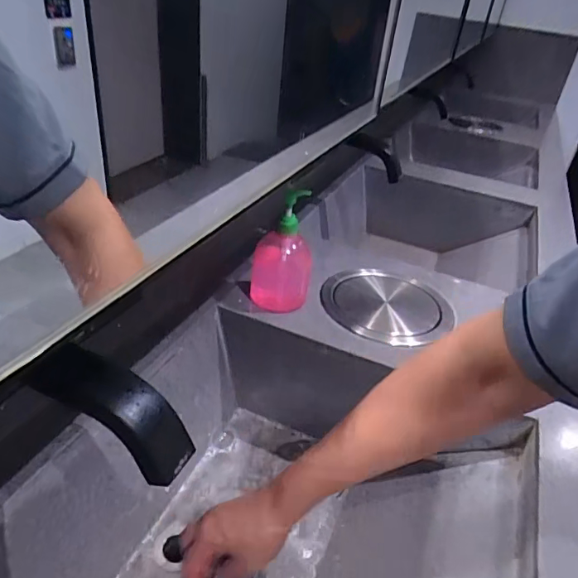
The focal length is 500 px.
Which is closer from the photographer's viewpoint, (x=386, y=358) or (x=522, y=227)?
(x=386, y=358)

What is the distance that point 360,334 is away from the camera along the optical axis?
711mm

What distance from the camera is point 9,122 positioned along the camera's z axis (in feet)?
1.42

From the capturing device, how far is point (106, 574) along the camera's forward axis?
0.55 meters

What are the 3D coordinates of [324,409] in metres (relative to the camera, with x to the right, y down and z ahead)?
(0.052, 0.178, 0.725)

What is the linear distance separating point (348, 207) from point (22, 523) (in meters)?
1.02

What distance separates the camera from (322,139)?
1.72 m

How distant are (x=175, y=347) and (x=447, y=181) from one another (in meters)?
0.96

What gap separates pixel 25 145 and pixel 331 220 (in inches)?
36.26

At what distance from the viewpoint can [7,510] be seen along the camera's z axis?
17.37 inches

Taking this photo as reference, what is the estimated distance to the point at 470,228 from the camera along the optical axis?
126.3 centimetres

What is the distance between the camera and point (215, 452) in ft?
2.39

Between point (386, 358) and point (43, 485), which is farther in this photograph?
point (386, 358)

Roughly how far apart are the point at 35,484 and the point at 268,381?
0.36 metres

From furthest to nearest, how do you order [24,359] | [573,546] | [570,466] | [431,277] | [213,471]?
1. [431,277]
2. [213,471]
3. [570,466]
4. [573,546]
5. [24,359]

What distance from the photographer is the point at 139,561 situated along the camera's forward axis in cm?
58.0

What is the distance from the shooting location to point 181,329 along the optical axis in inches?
26.42

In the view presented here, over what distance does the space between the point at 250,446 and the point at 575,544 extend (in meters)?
0.43

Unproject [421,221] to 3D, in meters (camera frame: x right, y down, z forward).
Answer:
(0.331, -0.167, 1.254)

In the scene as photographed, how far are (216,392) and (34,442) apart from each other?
303 mm

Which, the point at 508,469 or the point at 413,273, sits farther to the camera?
the point at 413,273

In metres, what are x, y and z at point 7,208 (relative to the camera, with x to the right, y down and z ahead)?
(-0.269, -0.077, 0.473)

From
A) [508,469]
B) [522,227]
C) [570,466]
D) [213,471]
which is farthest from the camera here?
[522,227]
